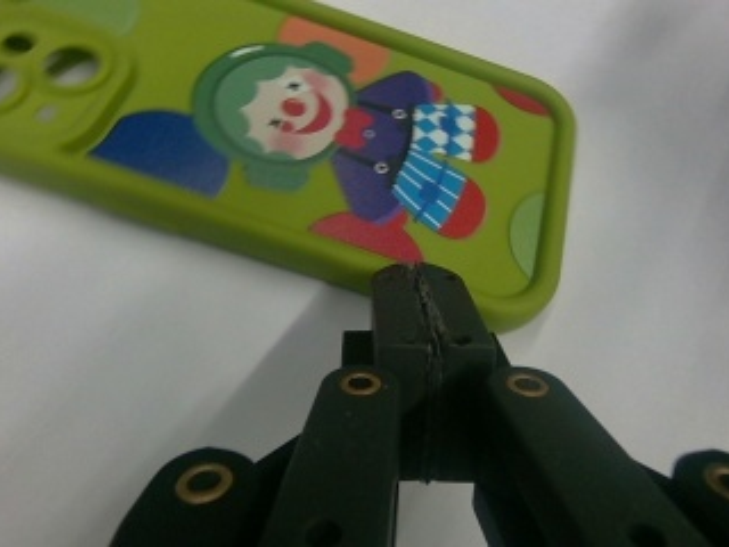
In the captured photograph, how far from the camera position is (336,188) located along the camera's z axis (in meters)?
0.117

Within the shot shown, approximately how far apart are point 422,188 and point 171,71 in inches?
2.70

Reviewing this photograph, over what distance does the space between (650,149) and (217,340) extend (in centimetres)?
14.3

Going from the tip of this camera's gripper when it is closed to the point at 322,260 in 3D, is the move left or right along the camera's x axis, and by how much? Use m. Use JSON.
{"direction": "left", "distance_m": 0.021}

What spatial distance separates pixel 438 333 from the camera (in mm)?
73

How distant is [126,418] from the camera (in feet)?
0.319

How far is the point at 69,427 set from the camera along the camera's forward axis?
3.73 inches

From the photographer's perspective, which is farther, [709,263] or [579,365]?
[709,263]

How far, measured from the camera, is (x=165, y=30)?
0.127 meters

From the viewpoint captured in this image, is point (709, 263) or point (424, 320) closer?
point (424, 320)

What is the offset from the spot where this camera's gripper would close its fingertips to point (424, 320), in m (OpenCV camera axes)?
(-0.002, 0.001, -0.036)

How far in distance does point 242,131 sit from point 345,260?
41 mm

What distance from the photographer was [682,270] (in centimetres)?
13.8

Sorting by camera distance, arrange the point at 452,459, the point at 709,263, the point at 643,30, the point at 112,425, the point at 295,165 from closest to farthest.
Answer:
the point at 452,459, the point at 112,425, the point at 295,165, the point at 709,263, the point at 643,30

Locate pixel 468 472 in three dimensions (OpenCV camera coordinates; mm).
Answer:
(16, 30, 74)

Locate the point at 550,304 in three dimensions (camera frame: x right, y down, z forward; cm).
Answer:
(4.7, 0.8, 12.6)

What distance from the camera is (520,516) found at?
2.44 inches

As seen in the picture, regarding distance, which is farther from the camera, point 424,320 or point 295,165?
point 295,165

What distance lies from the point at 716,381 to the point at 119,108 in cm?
16.2

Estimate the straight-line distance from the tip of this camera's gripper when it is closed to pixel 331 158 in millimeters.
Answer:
40

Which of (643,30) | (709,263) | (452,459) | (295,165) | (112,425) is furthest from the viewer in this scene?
(643,30)

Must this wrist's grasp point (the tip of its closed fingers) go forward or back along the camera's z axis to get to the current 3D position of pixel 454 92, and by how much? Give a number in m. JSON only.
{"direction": "forward", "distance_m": 0.024}

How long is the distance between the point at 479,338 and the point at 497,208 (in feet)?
0.196

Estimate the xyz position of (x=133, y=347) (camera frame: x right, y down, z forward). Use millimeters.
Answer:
(-48, 15, 103)

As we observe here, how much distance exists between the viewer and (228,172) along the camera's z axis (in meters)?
0.113

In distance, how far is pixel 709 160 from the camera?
15.9 centimetres

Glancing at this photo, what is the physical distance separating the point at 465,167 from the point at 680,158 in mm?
82
